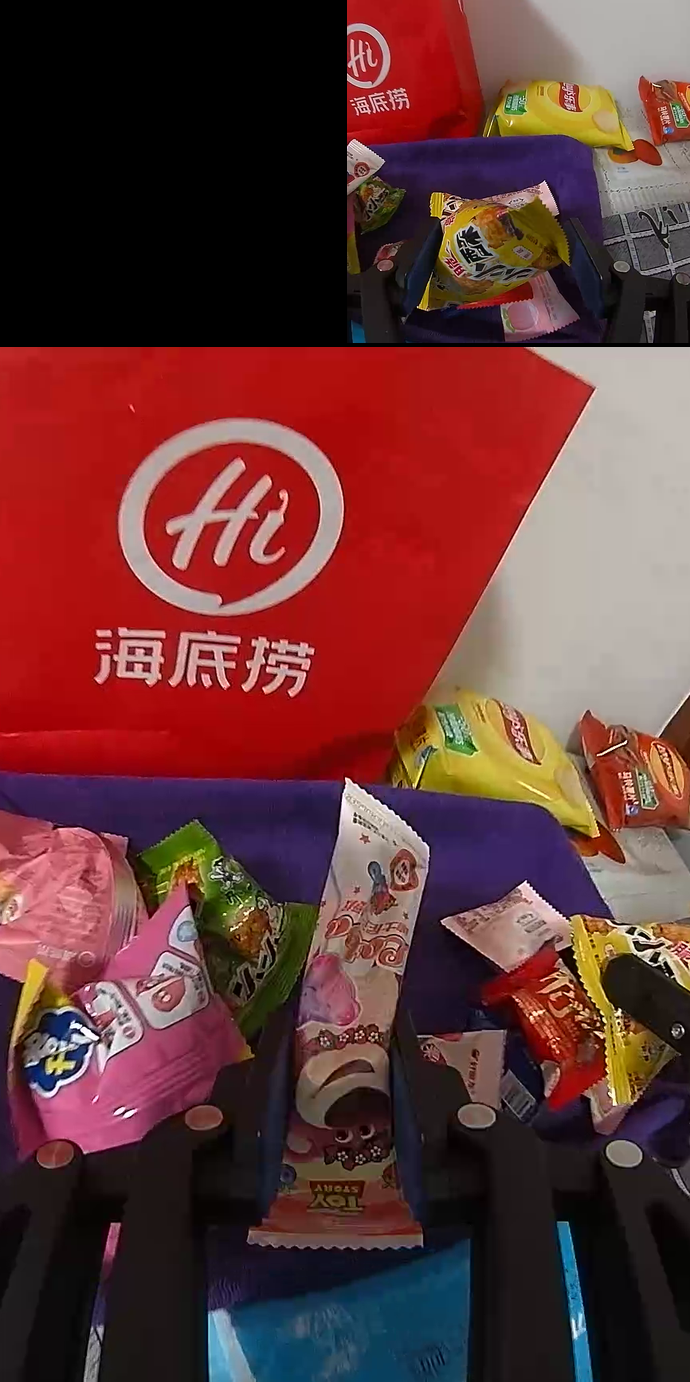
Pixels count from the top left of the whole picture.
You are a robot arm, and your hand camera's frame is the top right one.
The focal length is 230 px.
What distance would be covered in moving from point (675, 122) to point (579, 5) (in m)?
0.224

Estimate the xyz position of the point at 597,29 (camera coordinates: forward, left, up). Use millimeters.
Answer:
(281, -126, 216)

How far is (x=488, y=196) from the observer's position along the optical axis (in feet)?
0.756

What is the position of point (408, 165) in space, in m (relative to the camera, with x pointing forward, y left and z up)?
(0.259, 0.138, 0.007)

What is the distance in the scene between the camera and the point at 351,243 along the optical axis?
0.167 m

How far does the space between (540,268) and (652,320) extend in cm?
13.3

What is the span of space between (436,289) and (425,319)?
83 mm

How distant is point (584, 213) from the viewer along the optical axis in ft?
0.606

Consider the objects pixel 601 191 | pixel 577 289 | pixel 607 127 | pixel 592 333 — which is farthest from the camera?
pixel 607 127

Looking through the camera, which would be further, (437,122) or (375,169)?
(437,122)

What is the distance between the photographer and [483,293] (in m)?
0.100

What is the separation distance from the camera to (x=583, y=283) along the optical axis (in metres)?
0.081

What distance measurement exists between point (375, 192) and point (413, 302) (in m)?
0.171

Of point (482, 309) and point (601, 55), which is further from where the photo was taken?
point (601, 55)

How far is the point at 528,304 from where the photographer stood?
0.140m

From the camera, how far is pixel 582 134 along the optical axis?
262 millimetres

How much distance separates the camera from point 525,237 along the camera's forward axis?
9.3 centimetres
